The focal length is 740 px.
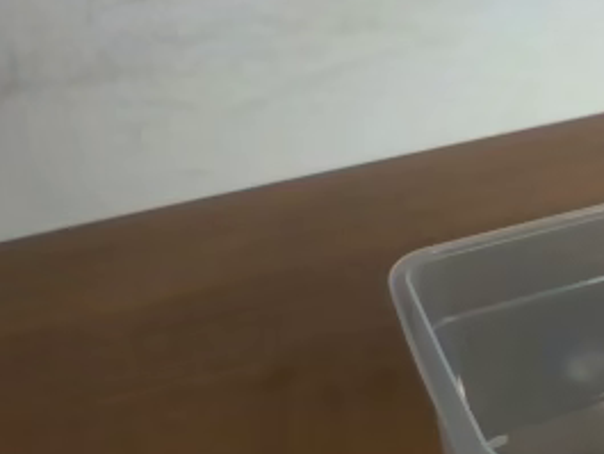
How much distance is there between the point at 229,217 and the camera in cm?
59.6

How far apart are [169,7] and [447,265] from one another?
37.0 cm

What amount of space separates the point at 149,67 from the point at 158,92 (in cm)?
2.0

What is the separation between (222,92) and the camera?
0.604 metres

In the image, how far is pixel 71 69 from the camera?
1.927ft

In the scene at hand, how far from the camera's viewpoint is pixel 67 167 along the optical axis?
619mm

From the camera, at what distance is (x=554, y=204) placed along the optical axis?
1.674ft

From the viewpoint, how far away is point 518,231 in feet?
0.962

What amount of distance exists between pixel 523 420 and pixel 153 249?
328mm

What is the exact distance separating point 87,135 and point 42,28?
0.085 meters

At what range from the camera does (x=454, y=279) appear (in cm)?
29.4

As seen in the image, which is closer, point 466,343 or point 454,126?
point 466,343

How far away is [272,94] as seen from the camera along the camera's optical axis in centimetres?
60.8

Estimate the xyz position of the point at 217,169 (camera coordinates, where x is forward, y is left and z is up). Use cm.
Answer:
(63.1, 6.7, 4.7)

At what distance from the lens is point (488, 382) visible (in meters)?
0.318

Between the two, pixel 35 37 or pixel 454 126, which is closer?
pixel 35 37

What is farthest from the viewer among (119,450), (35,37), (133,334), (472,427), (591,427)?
(35,37)

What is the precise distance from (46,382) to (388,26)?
36.1cm

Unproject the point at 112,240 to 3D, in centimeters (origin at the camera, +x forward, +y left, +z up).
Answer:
(59.8, 14.4, -1.1)

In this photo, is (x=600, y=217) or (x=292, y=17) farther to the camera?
(x=292, y=17)

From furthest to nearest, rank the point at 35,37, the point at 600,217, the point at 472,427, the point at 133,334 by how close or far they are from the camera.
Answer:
the point at 35,37 → the point at 133,334 → the point at 600,217 → the point at 472,427

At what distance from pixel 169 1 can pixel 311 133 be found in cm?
14.9

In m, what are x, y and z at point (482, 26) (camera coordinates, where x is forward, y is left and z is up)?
(0.598, -0.149, 0.165)
